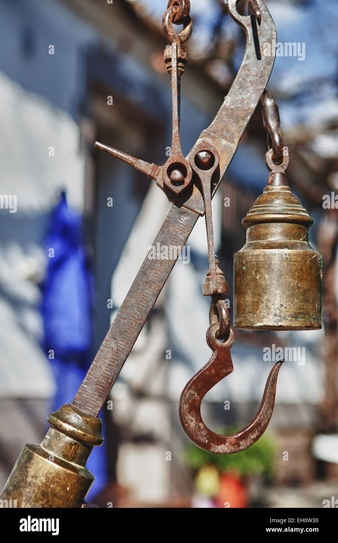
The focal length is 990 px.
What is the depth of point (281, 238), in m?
0.695
